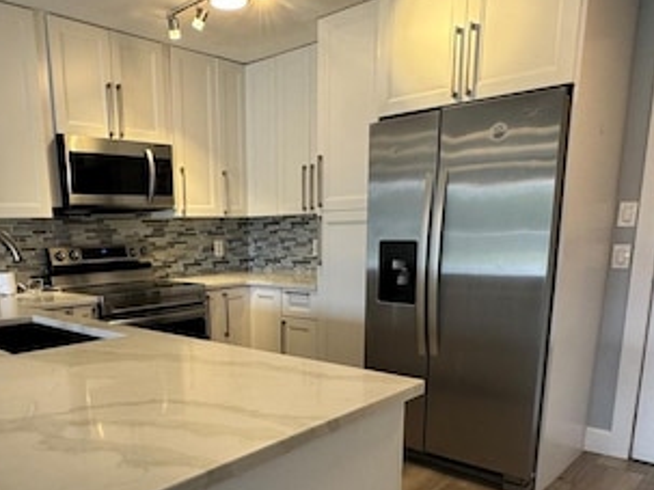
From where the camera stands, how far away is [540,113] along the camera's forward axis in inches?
99.0

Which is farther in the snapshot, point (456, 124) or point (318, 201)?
point (318, 201)

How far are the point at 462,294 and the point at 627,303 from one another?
3.13ft

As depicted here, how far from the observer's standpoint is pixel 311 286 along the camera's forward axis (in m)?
3.52

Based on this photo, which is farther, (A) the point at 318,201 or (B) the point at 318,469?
(A) the point at 318,201

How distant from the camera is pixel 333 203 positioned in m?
3.28

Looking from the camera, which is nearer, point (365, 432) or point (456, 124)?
point (365, 432)

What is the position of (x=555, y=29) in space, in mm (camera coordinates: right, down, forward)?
(859, -801, 2551)

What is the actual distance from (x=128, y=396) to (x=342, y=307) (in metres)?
2.21

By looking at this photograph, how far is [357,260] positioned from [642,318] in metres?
1.44

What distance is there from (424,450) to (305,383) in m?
1.86

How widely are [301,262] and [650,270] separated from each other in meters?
2.15

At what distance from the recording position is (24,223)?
3.09m

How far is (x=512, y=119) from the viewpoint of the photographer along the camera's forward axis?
8.46 ft

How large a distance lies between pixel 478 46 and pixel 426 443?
1861 millimetres

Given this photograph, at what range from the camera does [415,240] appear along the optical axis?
285 centimetres

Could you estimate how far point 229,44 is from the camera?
146 inches

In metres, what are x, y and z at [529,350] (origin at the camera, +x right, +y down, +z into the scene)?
(0.86, 0.49, 2.52)

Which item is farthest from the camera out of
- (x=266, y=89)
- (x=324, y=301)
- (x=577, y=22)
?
(x=266, y=89)

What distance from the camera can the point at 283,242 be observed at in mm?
4333

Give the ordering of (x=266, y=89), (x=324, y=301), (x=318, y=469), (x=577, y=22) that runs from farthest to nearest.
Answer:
(x=266, y=89), (x=324, y=301), (x=577, y=22), (x=318, y=469)

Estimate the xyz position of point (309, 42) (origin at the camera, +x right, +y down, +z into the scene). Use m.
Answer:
(-0.16, -1.22, 3.78)

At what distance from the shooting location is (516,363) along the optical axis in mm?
2546
